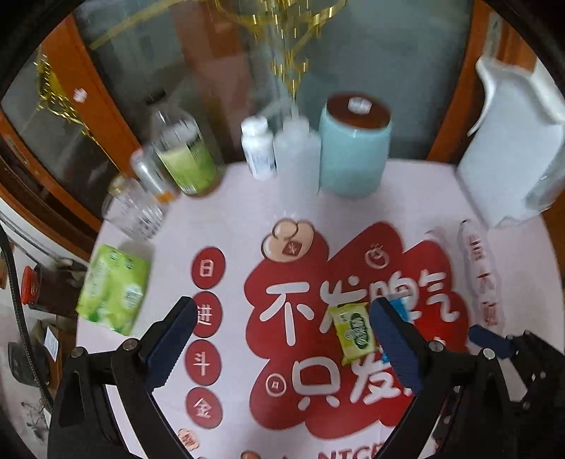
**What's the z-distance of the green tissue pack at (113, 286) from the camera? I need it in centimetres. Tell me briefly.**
Looks like 24.4 centimetres.

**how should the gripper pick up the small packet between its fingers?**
squeeze lightly by its sides

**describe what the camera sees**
A black gripper reaches over a white and red printed tabletop with small packets on it, and bottles, a glass, a lidded canister and a white jug stand around the far edge.

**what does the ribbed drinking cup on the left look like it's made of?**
It looks like clear glass or clear plastic.

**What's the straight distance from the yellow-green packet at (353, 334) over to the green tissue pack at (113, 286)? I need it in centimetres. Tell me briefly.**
33.0 centimetres or so.

